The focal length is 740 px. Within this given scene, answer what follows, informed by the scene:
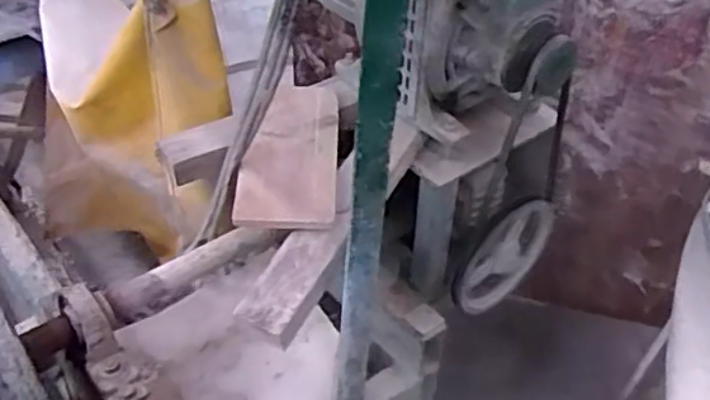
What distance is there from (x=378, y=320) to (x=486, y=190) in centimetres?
28.2

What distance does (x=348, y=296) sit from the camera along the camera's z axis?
0.87 metres

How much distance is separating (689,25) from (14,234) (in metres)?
1.15

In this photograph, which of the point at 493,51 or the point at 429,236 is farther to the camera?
the point at 429,236

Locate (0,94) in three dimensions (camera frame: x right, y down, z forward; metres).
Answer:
(-1.019, -0.305, 2.115)

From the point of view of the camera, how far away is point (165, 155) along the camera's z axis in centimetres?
97.5

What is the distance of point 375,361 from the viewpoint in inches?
46.52

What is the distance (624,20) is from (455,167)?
439mm

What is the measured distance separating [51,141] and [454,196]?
78.4cm

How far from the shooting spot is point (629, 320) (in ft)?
5.50

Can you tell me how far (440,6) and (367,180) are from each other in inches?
10.14

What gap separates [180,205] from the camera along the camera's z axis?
3.943 feet

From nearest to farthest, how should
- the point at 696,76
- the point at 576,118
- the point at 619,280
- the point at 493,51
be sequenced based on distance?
1. the point at 493,51
2. the point at 696,76
3. the point at 576,118
4. the point at 619,280

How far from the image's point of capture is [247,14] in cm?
275.2

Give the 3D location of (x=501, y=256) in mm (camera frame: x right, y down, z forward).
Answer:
(226, 87, 1134)

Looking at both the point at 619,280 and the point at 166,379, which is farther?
the point at 619,280

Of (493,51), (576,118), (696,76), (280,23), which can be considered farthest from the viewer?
(576,118)

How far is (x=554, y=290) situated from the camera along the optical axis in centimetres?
173.0

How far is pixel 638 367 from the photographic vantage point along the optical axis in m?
1.59

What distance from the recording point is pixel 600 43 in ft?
4.07

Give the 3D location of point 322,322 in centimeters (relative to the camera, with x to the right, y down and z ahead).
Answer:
(-5.2, 19.5, 117.2)

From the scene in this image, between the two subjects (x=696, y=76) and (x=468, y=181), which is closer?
(x=468, y=181)
